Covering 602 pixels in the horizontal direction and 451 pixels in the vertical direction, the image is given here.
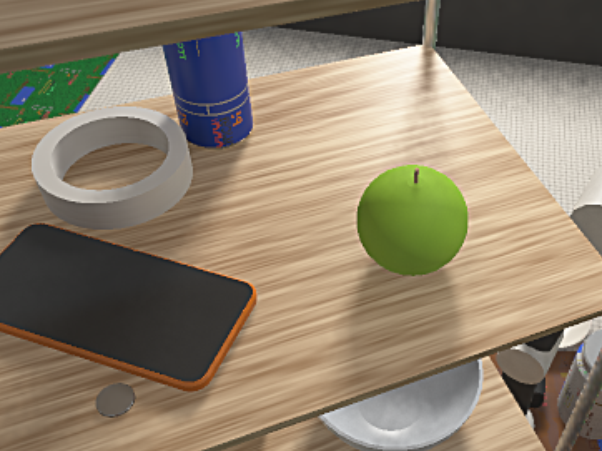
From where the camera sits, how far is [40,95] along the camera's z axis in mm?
2591

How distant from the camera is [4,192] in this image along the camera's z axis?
1.707 feet

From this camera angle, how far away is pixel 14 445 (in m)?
0.39

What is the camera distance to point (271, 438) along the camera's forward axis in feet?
2.09
